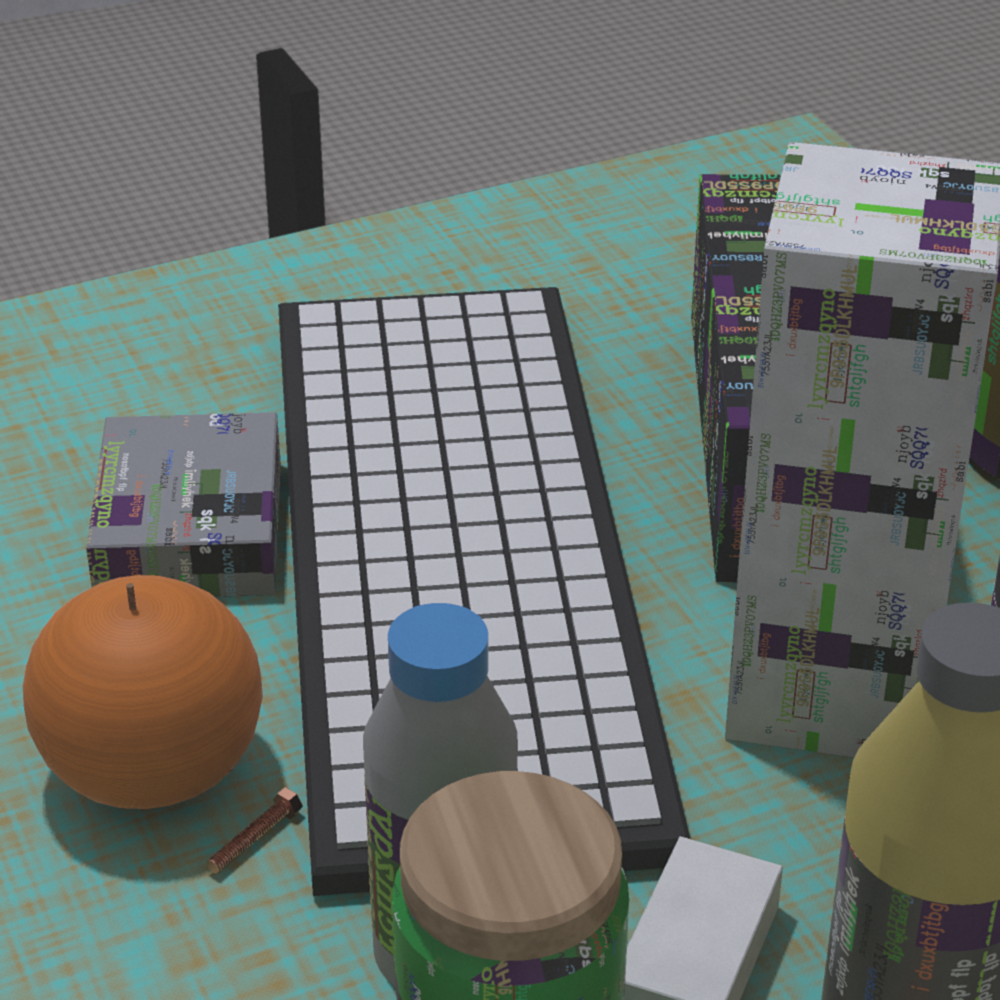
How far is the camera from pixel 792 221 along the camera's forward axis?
72.6 cm

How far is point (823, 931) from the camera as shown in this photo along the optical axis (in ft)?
2.524

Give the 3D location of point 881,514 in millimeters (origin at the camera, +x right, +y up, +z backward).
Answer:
(127, -5, -767)

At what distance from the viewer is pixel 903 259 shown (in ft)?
2.324

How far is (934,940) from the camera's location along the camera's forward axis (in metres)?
0.645

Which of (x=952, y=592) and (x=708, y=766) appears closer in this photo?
(x=708, y=766)

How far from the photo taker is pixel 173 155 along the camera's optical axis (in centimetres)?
279.7

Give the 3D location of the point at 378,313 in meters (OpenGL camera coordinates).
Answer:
(-0.055, 0.085, -1.046)

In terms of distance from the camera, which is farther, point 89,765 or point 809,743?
point 809,743

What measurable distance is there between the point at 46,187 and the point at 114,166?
9.0cm

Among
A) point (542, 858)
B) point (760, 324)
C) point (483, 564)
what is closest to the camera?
point (542, 858)

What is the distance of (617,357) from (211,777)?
1.097 ft

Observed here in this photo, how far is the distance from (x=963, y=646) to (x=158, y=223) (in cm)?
215.2

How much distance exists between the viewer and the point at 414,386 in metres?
0.994

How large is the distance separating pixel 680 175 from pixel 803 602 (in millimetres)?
429

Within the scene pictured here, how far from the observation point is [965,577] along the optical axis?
0.917m

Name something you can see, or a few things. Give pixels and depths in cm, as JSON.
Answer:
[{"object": "box", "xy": [857, 435], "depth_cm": 75.0}]

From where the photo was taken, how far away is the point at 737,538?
35.45 inches
